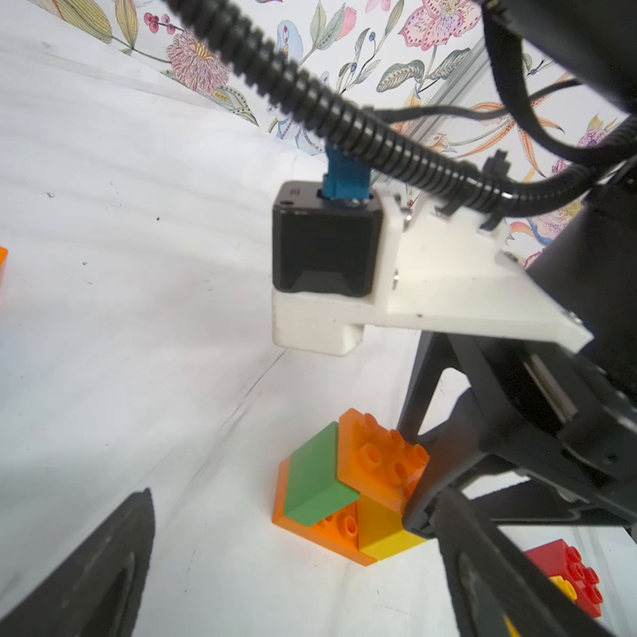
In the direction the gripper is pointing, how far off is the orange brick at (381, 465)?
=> 0.044 meters
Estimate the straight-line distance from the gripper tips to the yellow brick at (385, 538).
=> 0.098 meters
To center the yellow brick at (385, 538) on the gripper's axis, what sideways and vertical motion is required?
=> right 0.041 meters and down 0.078 meters
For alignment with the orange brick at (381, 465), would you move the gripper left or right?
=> right
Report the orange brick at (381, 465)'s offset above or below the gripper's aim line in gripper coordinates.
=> down 0.034 meters
